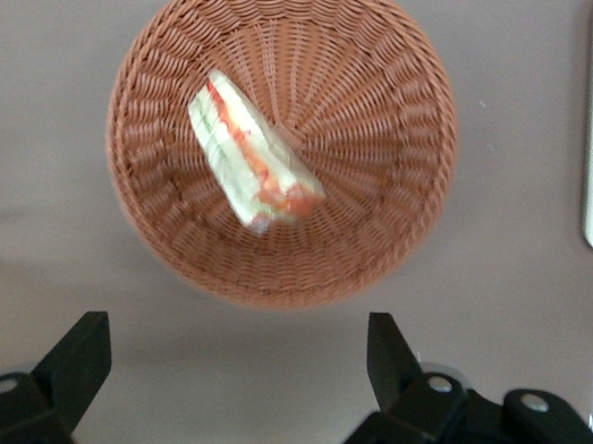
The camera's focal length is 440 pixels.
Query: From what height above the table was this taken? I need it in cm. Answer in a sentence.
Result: It's 41.8 centimetres up.
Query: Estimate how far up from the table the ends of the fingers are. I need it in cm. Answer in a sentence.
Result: I'd estimate 27.2 centimetres.
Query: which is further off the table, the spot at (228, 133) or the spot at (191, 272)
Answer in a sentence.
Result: It's the spot at (228, 133).
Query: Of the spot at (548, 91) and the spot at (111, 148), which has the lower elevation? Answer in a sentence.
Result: It's the spot at (548, 91).
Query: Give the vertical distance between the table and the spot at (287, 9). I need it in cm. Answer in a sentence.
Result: Its height is 1.9 centimetres.
